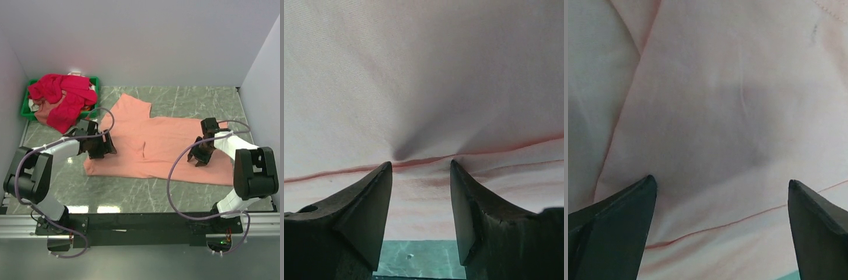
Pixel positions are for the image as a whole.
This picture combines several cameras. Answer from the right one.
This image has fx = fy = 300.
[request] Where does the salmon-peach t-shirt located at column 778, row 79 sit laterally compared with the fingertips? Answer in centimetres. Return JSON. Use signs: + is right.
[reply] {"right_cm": 3.0}
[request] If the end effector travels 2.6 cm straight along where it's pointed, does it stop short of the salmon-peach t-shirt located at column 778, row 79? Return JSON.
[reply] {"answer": true}
